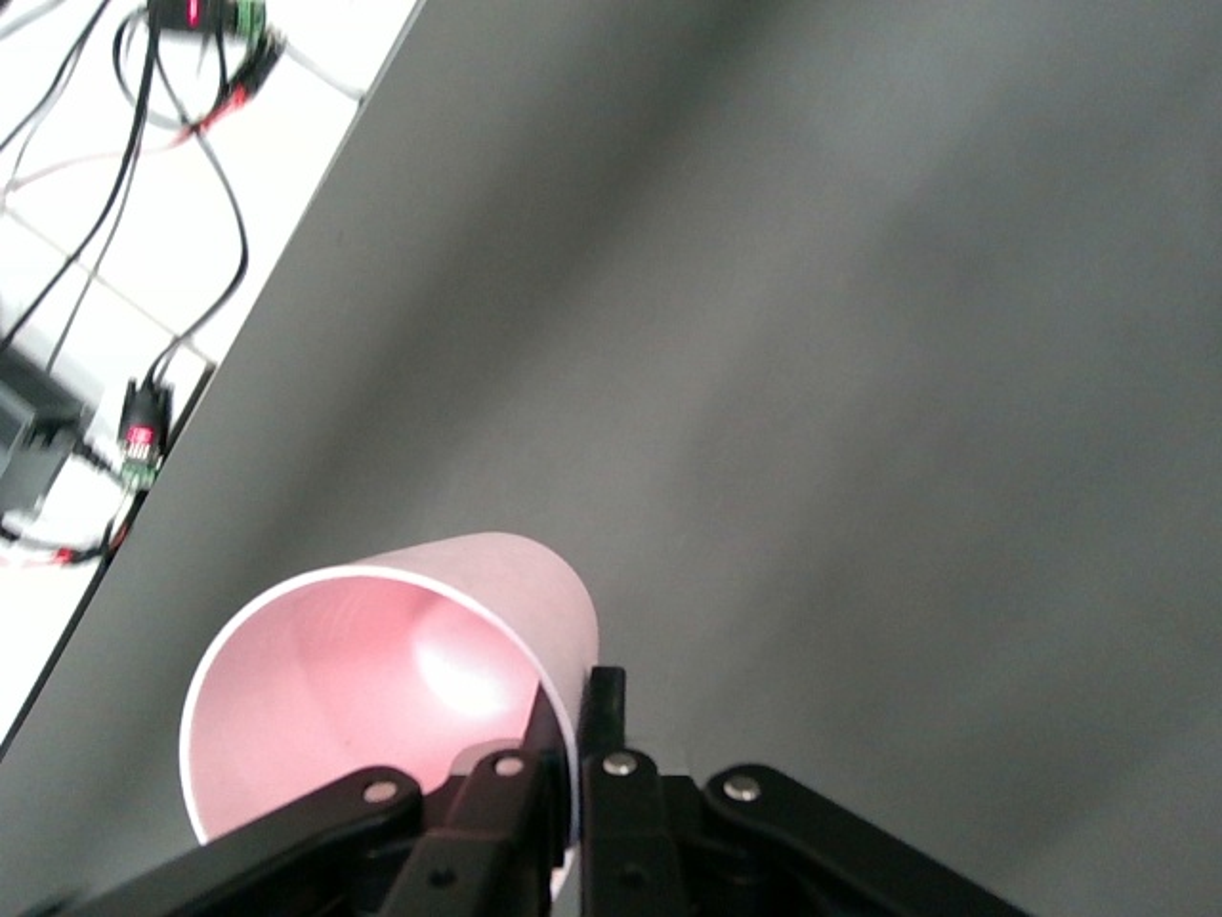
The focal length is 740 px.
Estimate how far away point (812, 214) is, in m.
0.49
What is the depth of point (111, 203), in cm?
57.0
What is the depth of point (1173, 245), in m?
0.46
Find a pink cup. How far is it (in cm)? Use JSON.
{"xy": [405, 660], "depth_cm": 20.2}
